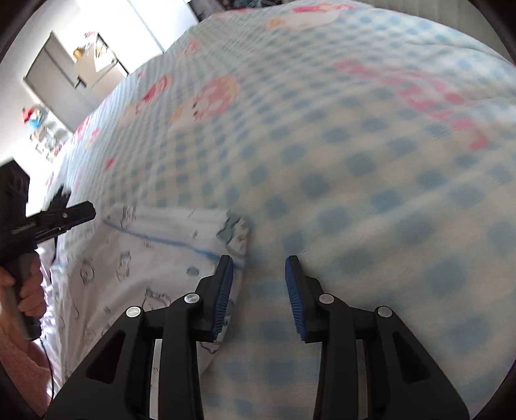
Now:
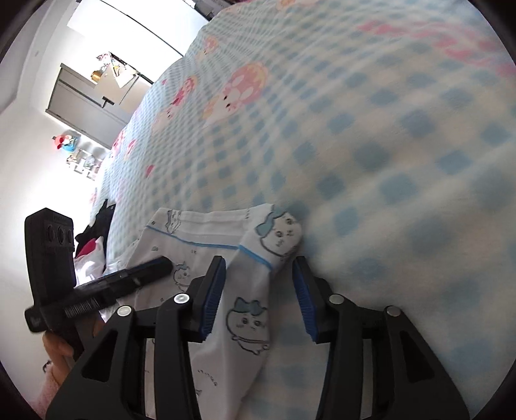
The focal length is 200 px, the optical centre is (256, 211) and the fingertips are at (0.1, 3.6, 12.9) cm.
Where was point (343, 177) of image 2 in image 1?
[289, 197]
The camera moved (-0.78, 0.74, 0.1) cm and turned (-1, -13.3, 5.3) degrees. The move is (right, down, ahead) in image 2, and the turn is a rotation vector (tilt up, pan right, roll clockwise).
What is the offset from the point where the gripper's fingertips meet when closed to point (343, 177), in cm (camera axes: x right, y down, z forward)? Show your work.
Same point in image 1: (289, 197)
Lens distortion: too large to triangulate
Estimated depth ≈ 11.9 cm
Right of the camera ≈ 5.6 cm
Down from the camera ≈ -2.2 cm
Offset = (right, down, depth) − fingertips = (5.6, -2.2, 11.9) − (0.1, 3.6, 12.9) = (5.5, -5.8, -1.0) cm
Between the fingers? no
